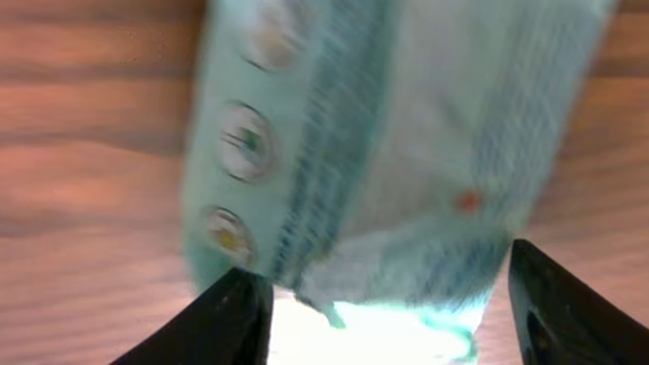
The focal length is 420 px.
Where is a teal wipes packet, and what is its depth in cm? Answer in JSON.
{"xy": [411, 11], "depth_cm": 8.4}
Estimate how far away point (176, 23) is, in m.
0.09
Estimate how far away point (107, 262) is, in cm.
9.8
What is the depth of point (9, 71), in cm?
8.7
